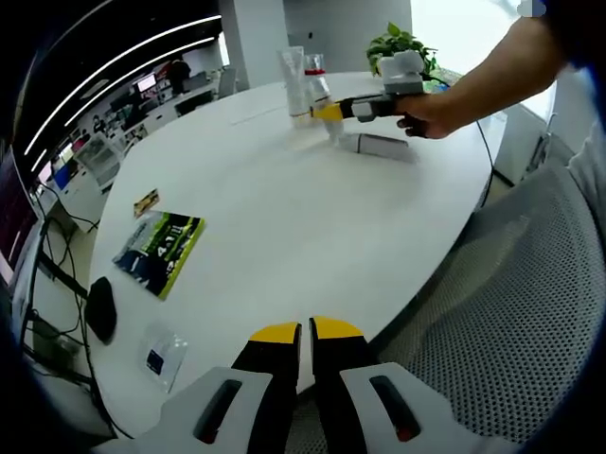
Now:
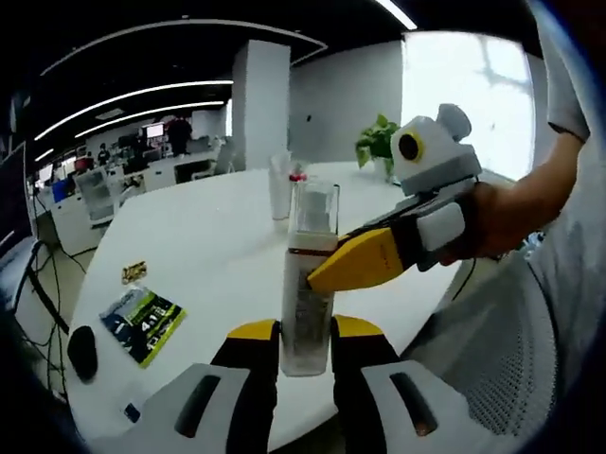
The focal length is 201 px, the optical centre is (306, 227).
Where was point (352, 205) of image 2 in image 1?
hidden
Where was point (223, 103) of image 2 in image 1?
[214, 38]
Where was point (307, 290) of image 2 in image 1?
moved
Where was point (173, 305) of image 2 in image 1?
[191, 218]
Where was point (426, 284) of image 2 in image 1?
[463, 178]
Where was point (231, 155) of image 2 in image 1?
[233, 80]
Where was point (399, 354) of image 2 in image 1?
[448, 245]
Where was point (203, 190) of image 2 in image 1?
[209, 114]
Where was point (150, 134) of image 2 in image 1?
[142, 88]
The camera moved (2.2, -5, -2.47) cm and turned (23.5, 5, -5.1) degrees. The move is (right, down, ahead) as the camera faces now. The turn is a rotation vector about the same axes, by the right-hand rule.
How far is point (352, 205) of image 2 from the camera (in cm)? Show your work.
Match in image 1: hidden, so can't triangulate
Depth: about 64.5 cm
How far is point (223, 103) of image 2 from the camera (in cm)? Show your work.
Match in image 1: (214, 38)
Lens distortion: too large to triangulate
Depth: about 445.9 cm
